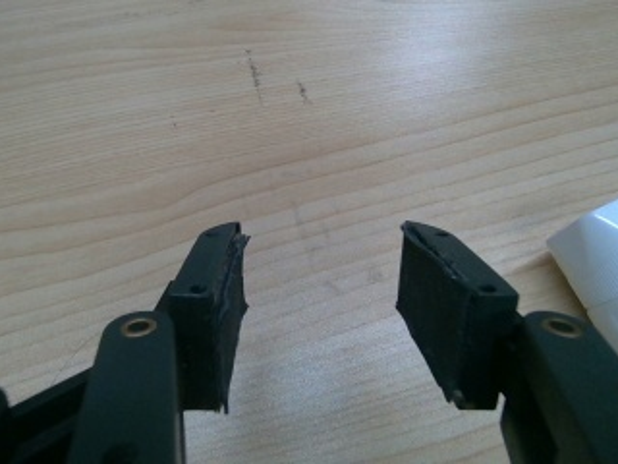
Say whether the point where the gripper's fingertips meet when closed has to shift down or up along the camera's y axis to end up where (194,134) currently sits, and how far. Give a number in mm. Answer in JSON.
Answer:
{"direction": "up", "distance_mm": 47}

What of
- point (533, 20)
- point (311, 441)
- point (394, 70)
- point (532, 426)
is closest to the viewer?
point (532, 426)

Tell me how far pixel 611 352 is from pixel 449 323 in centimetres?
2.4

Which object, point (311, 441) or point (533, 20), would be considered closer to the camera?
point (311, 441)

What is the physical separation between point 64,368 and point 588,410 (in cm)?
14.4

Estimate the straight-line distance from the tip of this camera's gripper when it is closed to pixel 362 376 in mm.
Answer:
54

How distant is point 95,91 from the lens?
8.03 inches

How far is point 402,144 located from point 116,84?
0.145 m

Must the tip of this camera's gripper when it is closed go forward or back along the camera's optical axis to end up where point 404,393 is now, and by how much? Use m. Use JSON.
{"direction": "forward", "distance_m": 0.024}

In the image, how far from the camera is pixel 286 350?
5.57 inches

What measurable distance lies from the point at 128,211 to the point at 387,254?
10.6cm

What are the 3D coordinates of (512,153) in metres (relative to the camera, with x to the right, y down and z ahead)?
(0.088, -0.034, 0.189)

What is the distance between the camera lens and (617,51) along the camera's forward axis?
22.7 cm

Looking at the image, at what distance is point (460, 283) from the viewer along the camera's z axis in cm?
7.6

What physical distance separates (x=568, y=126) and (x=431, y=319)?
15.8cm

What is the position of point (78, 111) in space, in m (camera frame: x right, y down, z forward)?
(-0.113, -0.059, 0.197)

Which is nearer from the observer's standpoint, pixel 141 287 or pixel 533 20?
pixel 141 287

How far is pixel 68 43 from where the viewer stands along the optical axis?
0.223 meters

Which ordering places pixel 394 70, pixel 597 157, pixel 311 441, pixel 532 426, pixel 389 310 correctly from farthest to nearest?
pixel 394 70, pixel 597 157, pixel 389 310, pixel 311 441, pixel 532 426

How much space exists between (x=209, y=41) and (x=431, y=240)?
0.619ft

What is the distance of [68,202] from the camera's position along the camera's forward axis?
6.68 inches

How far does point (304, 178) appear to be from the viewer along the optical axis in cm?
17.9

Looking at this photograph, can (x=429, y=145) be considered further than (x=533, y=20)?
No

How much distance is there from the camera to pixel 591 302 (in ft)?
0.444

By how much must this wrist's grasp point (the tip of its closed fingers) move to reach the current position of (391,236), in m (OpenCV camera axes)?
(0.030, 0.000, 0.054)

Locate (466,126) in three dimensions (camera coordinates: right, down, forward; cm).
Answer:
(7.2, -4.8, 19.7)

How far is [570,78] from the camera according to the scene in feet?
0.706
